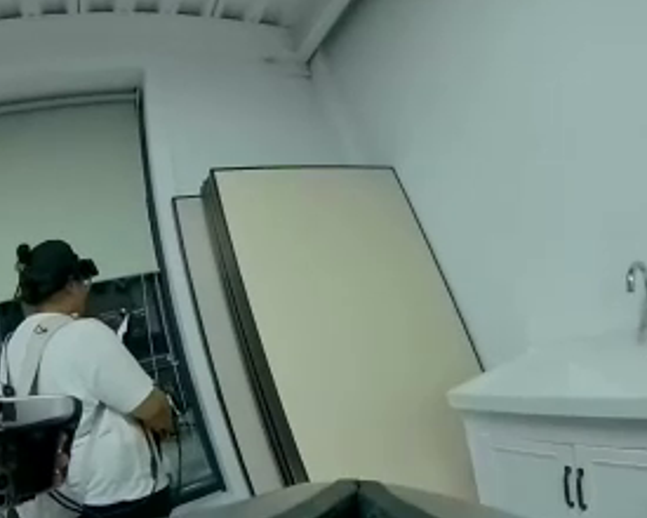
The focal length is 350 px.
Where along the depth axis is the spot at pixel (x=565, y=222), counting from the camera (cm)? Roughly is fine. 108
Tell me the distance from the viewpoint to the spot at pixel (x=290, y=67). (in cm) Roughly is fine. 225
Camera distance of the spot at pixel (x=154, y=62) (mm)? 1828
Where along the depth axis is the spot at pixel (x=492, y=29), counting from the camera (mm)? 1229
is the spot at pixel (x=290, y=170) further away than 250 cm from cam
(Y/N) N
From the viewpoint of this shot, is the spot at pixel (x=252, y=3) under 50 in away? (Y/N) N
